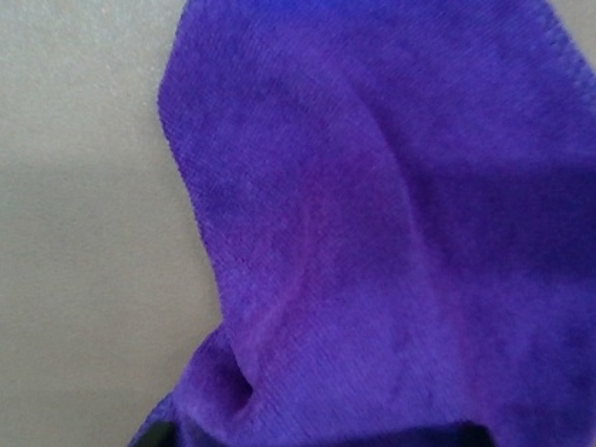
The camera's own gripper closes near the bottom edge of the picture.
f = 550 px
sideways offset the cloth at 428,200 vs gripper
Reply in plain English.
2.9 cm to the right to line up with the cloth at 428,200.

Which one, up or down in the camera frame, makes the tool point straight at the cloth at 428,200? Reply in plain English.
In the picture, up.

